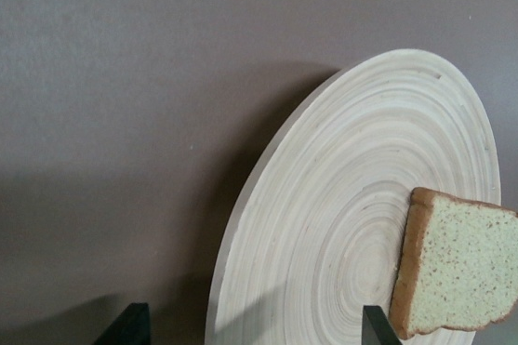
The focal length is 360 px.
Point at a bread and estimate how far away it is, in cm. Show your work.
Pixel: (466, 251)
Edge pixels: (451, 328), (475, 202)
Apparent size = sqrt((475 - 451)^2 + (328 - 202)^2) = 128 px
Real size: about 10.4 cm
Distance from the camera = focal length * real size / apparent size = 360 * 10.4 / 128 = 29.2 cm
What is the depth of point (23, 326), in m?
0.142
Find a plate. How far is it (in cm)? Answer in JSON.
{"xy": [398, 123], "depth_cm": 24.1}
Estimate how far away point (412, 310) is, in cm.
27.0
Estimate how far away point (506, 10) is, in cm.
39.2
